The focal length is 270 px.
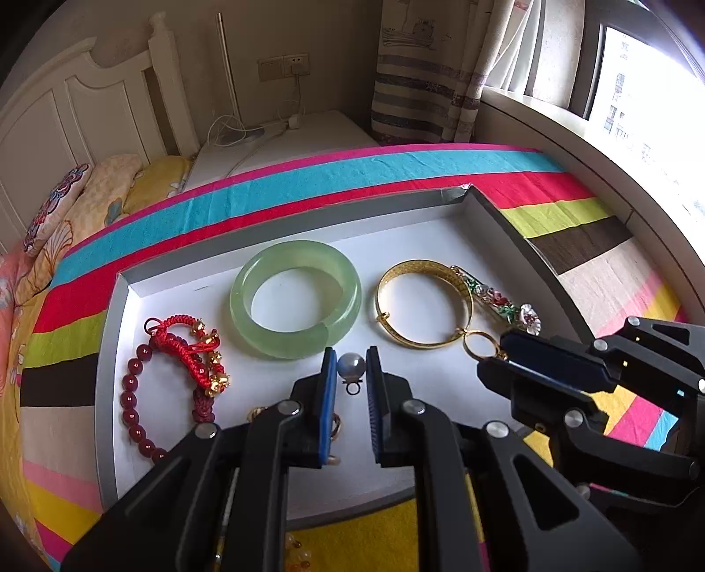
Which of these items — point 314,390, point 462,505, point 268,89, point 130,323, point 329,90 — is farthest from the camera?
point 329,90

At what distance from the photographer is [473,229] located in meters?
0.201

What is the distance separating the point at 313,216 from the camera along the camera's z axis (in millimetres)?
179

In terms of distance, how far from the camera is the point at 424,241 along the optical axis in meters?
0.198

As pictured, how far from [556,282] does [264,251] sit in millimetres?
190

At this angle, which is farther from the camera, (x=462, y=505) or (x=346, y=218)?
(x=346, y=218)

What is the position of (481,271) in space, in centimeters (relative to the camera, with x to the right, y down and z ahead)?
(9.4, -1.3, 18.0)

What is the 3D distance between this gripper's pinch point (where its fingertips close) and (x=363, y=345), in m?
0.020

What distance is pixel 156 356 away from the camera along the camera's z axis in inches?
5.53

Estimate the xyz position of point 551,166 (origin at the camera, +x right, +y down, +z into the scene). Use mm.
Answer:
(321, -197, 314)

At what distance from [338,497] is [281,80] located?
103.4 centimetres

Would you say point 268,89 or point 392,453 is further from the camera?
point 268,89

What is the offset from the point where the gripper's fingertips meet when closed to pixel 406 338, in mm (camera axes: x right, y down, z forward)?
(30, -8, 15)

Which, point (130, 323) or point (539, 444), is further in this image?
point (130, 323)

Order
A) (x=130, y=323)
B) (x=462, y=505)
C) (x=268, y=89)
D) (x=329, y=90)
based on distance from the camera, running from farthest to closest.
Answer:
(x=329, y=90) > (x=268, y=89) > (x=130, y=323) > (x=462, y=505)

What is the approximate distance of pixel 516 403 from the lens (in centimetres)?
8.0

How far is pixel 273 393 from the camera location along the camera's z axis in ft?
0.434

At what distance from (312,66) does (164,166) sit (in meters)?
0.596

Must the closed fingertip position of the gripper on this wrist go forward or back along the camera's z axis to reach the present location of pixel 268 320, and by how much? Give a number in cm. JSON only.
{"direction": "forward", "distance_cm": 2.9}

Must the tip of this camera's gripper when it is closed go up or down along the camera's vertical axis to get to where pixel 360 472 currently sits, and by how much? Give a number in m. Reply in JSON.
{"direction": "down", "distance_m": 0.053}

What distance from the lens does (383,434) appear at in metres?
0.070

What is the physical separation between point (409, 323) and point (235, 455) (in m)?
0.119

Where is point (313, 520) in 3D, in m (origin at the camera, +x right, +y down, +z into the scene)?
(-0.015, 0.088, 0.075)

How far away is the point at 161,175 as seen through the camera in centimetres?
62.1

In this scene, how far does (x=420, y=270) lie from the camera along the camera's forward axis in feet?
0.582

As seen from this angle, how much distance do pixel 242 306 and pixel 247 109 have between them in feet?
3.015

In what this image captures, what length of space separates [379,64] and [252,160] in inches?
17.72
